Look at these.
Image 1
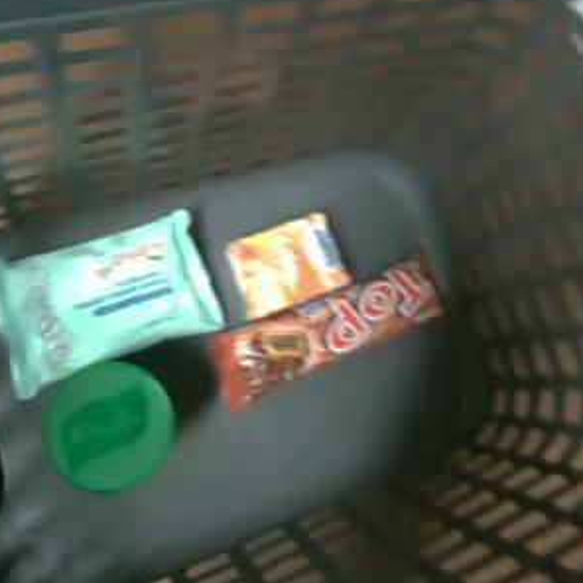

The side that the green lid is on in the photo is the left.
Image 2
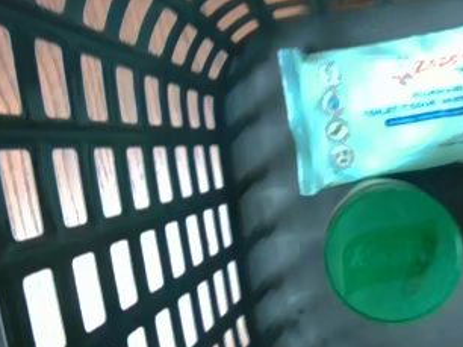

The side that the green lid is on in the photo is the right.
